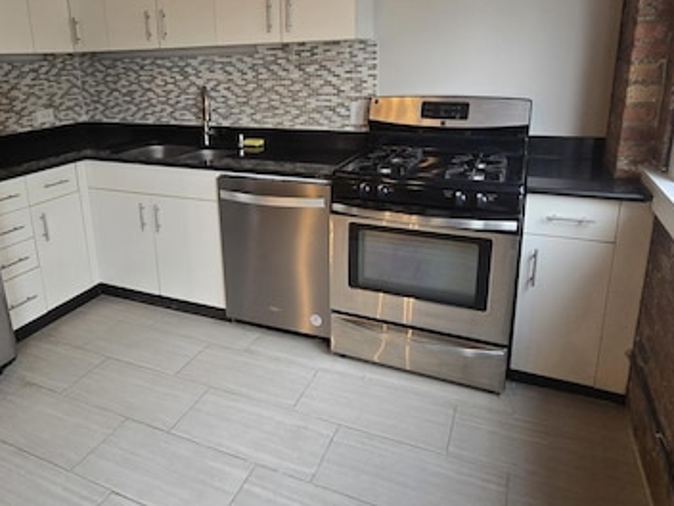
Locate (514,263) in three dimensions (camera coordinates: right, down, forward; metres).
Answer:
(0.68, 0.02, 2.14)

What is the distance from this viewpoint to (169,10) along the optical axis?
252 cm

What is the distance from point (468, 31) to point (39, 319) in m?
2.66

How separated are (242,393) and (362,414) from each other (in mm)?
520

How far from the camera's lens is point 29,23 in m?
2.51

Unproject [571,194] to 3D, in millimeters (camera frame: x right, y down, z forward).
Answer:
(868, -239, 2059)

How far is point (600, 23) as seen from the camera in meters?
2.31

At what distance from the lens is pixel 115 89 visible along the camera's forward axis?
3.15 meters

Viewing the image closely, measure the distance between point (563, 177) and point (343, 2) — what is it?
4.05 ft

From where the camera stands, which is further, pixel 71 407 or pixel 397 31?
pixel 397 31

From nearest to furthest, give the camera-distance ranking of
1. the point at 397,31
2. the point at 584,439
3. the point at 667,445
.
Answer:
the point at 667,445, the point at 584,439, the point at 397,31

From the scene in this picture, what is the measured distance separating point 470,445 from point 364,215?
3.13ft

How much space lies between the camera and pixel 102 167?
106 inches

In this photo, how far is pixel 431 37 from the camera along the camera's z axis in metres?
2.51

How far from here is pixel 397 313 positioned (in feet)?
7.82

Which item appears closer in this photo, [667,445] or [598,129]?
[667,445]

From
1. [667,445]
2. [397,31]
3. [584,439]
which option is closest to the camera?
[667,445]

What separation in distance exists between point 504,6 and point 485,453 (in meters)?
1.90

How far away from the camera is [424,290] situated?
92.0 inches

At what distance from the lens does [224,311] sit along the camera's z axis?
2.80 metres

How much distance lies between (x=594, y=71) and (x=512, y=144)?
461mm

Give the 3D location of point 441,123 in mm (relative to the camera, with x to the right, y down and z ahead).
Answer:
(500, -655, 2563)

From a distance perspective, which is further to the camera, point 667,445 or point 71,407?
point 71,407
